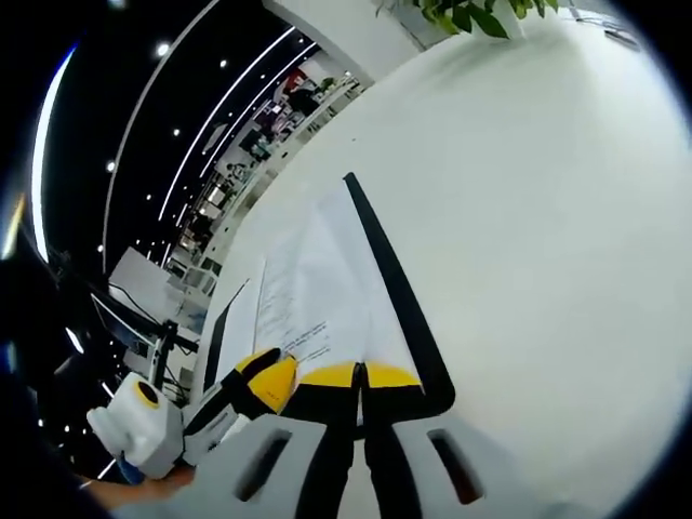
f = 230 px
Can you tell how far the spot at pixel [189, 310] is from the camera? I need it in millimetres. ~3351 mm
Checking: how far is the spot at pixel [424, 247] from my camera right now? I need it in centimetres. ~15.9 cm
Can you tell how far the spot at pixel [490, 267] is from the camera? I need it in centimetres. ~11.5 cm
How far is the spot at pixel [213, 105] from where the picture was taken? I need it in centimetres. ~320.1 cm
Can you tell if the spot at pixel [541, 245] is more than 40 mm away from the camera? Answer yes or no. yes
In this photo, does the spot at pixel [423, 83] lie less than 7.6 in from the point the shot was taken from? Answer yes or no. no
